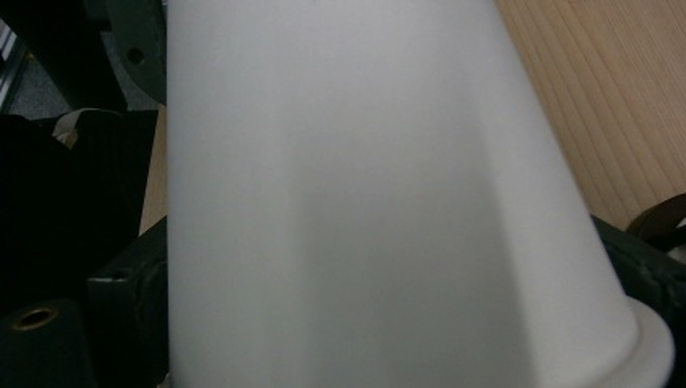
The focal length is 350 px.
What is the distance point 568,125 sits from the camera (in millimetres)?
190

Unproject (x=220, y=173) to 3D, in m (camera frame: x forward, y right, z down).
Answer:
(0.064, -0.022, -0.004)

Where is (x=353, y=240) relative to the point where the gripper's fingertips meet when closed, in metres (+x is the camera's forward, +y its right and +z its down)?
(-0.052, -0.007, 0.001)

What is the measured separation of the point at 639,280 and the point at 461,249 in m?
0.035

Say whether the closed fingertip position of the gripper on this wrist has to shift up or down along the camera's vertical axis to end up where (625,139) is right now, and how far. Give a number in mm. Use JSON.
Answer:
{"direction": "up", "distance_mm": 35}

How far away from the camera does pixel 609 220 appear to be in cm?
16.6

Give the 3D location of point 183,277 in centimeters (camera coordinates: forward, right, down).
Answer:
(6.3, -2.9, 1.5)

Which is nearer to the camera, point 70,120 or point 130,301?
point 130,301

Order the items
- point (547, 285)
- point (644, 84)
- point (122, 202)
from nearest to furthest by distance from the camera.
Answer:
point (547, 285), point (644, 84), point (122, 202)

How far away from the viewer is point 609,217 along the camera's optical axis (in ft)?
0.549

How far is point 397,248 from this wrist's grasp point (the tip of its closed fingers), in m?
0.053

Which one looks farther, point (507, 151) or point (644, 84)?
point (644, 84)

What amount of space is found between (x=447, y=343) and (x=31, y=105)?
3.740 ft

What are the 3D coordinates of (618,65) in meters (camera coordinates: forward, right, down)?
(0.211, 0.167, -0.078)

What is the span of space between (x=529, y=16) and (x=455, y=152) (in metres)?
0.220

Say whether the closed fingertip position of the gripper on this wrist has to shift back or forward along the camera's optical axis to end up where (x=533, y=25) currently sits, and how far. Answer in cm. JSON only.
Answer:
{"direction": "forward", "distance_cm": 11.1}

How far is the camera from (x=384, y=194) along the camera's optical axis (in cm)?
6.1

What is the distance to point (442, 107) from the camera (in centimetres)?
6.4

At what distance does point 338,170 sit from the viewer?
62 mm

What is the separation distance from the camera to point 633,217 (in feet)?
0.551

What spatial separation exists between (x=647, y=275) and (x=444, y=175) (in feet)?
0.136

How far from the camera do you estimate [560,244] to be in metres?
0.062

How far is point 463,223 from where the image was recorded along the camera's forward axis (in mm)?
61

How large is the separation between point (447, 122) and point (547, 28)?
0.215m

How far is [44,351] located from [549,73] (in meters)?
0.245

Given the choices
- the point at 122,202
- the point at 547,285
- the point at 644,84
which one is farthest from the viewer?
the point at 122,202

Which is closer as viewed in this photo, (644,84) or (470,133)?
(470,133)
